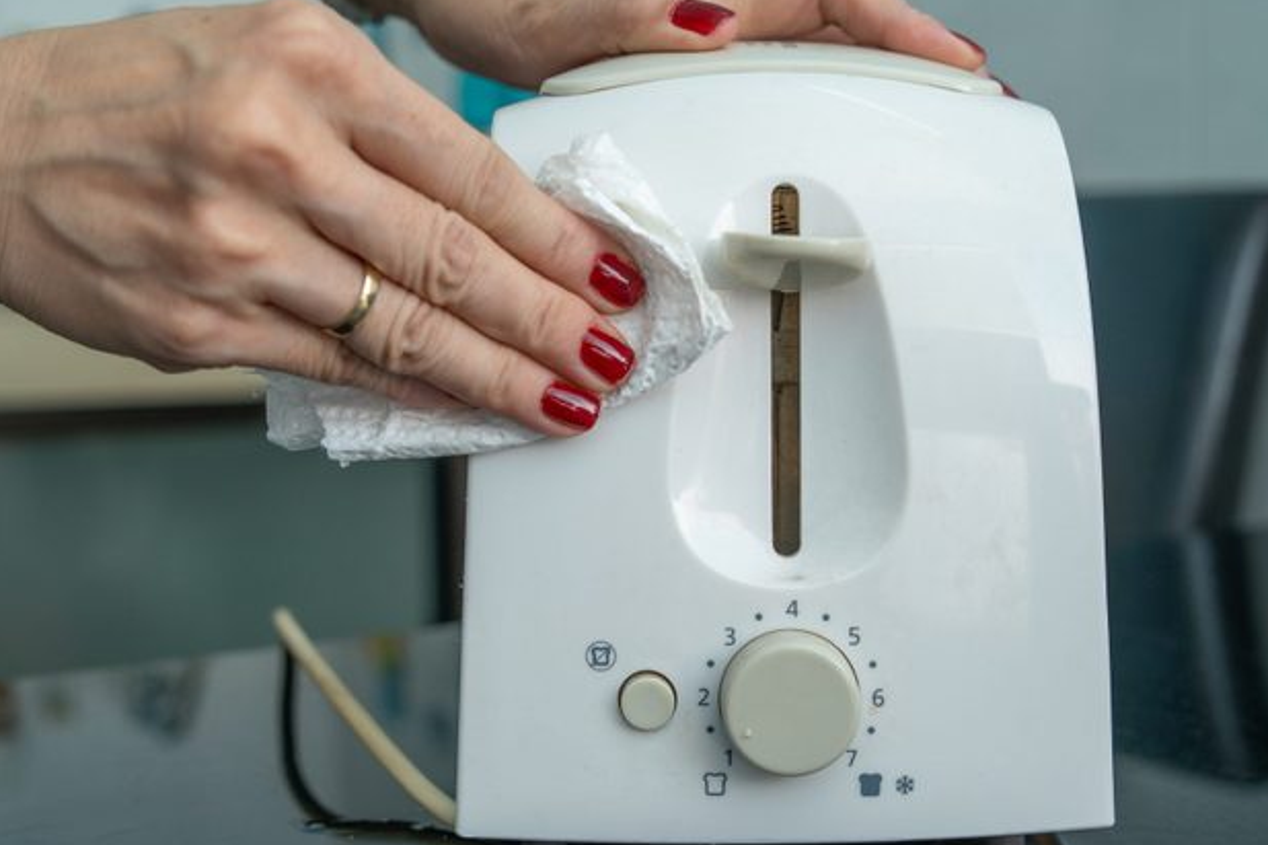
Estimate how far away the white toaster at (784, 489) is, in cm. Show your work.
Edge pixels: (779, 42), (779, 841)
Physical span: about 25.1 cm
Span in pixels = 841 - 42 = 799 px
Focal length: about 1470 px
Depth = focal length * physical span / span in pixels = 1470 * 25.1 / 799 = 46.2 cm
